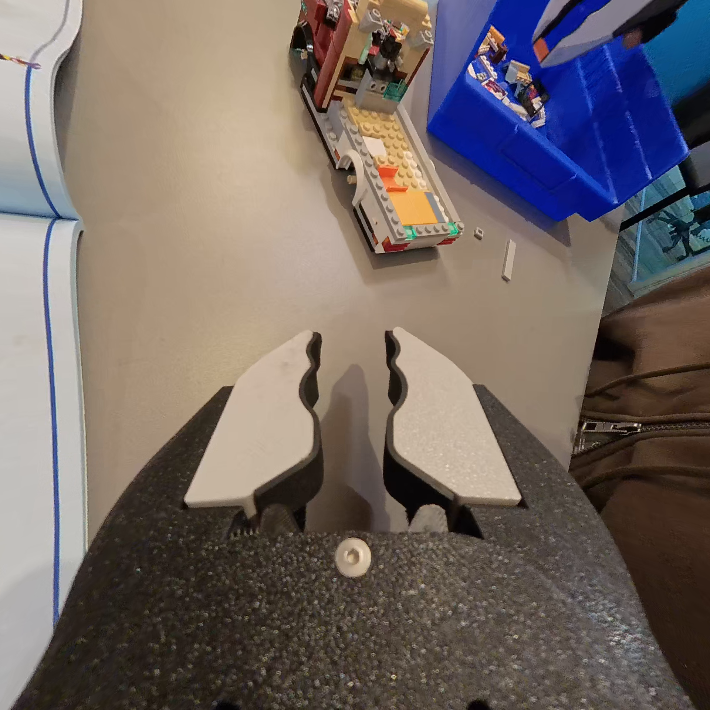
Which has more distance from the camera: the point at x=80, y=17 or the point at x=139, y=558? Answer: point at x=80, y=17
please estimate depth for the point at x=63, y=258
[metres] Answer: 0.107
Depth-wise, how much farther is the point at x=122, y=321 than the point at x=80, y=673 (metres)? Answer: 0.085
Compute the depth of the point at x=517, y=134 in camera coordinates. [metres] Answer: 0.249
